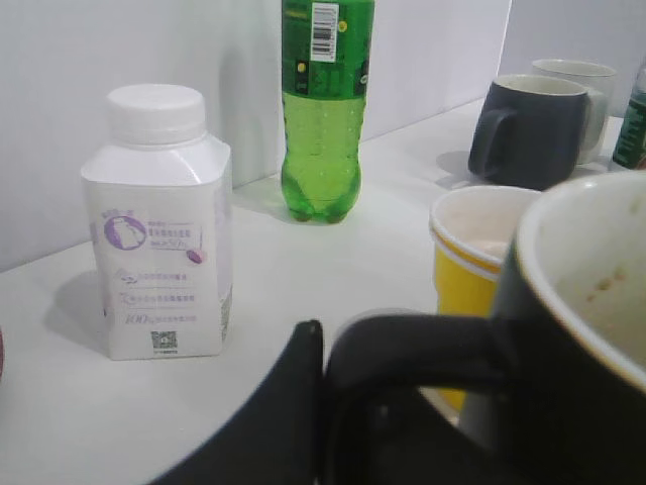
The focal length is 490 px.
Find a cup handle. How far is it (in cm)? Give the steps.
Pixel: (482, 166)
Opposite edges: (480, 175), (498, 109)
Span in pixels = √((498 - 480)² + (175 - 109)²) = 68 px
Real span ≈ 5.5 cm
Depth = focal length × real span / span in pixels = 490 × 5.5 / 68 = 39.6 cm
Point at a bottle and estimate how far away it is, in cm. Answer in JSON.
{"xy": [326, 34], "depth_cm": 30.4}
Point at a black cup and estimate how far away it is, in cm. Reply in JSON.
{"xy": [528, 136], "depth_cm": 41.7}
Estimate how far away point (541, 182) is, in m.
0.432
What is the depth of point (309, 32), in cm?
30.4
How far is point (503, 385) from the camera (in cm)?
8.4
